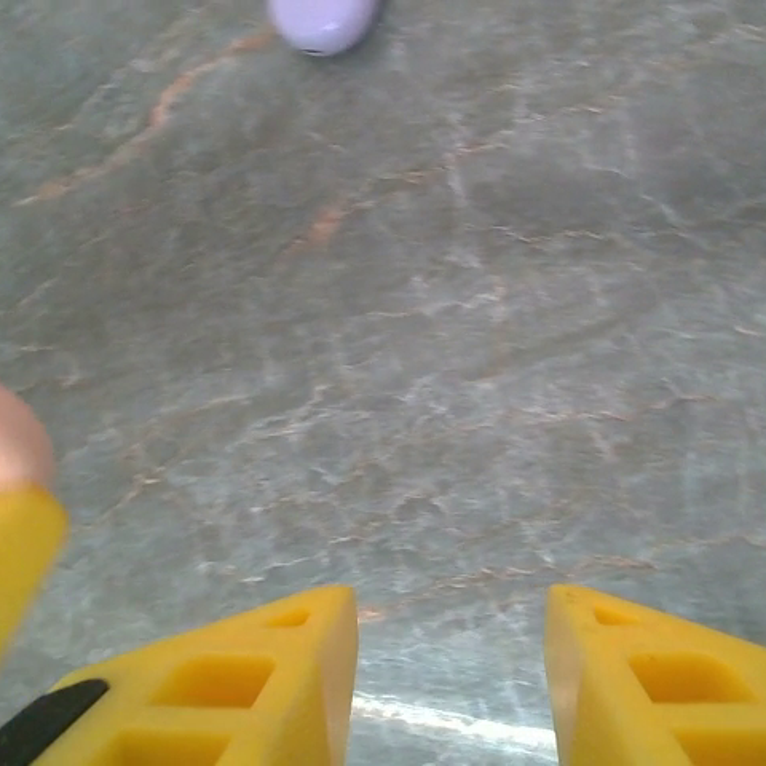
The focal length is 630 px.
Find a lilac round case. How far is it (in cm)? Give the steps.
Position in the image: (319, 27)
Edges: (278, 27), (369, 27)
Size in the image = 369 - 278 = 91 px
Physical size ~ 4.0 cm
Distance = focal length * physical size / size in the image = 630 * 4.0 / 91 = 27.7 cm
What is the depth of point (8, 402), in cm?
12.3
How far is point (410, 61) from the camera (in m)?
0.267
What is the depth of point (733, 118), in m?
0.227
